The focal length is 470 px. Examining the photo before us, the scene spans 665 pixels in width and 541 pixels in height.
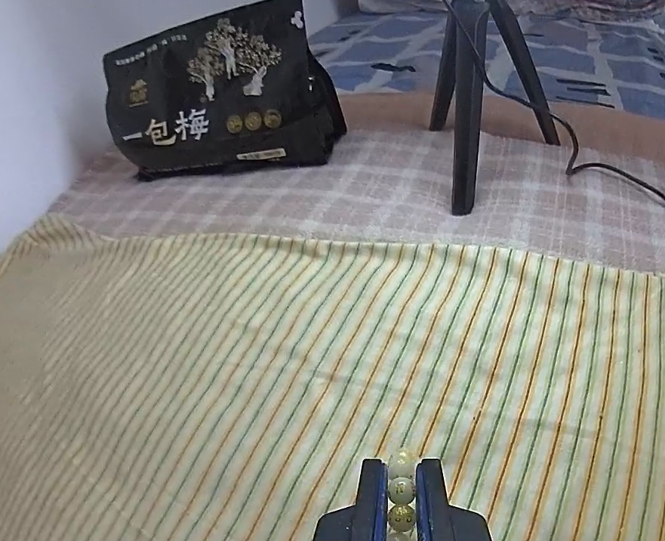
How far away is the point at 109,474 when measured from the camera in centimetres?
21.8

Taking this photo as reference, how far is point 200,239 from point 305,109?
0.138 m

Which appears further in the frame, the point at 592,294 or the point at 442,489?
the point at 592,294

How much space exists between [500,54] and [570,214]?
459 mm

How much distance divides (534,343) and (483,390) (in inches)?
1.52

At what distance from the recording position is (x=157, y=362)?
0.268 metres

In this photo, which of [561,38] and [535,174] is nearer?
[535,174]

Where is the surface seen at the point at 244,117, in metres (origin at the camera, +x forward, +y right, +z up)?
(0.398, -0.080, 0.138)

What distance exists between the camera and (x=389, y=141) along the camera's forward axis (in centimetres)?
41.0

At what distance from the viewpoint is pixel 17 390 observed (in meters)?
0.282

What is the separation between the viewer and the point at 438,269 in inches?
10.59

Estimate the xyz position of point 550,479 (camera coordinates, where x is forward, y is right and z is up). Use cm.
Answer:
(16.2, 8.9, -8.5)

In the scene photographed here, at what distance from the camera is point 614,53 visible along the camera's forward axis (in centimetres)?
62.1

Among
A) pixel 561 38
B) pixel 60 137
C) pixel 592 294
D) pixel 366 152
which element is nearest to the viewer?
pixel 592 294

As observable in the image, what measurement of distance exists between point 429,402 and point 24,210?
0.535 meters

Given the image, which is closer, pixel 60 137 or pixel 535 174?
pixel 535 174

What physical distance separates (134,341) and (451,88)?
1.067 feet

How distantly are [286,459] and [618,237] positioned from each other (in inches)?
9.59

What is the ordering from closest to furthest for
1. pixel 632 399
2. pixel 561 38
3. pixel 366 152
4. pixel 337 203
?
pixel 632 399
pixel 337 203
pixel 366 152
pixel 561 38

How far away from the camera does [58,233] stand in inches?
16.80

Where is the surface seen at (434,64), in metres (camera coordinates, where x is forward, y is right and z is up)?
(0.591, 0.129, 0.290)

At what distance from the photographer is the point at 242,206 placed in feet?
1.237

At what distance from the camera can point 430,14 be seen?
903 mm
